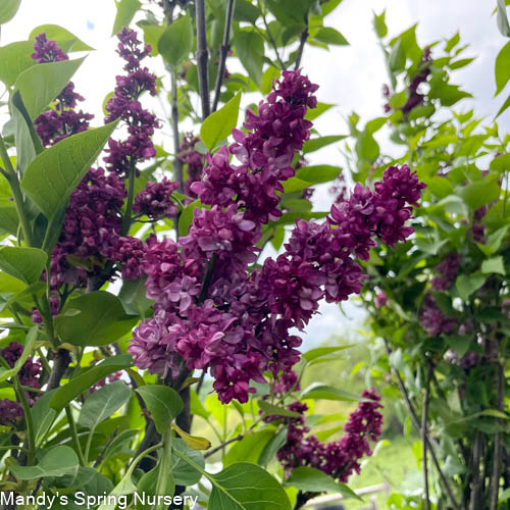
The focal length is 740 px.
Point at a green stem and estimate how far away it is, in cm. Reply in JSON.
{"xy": [28, 422], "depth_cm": 46.0}
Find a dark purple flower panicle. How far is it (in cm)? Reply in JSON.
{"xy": [226, 249], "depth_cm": 40.7}
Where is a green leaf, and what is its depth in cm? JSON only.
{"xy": [62, 168], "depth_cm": 45.2}
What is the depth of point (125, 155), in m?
0.53
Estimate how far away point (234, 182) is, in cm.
41.6
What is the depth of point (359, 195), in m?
0.42
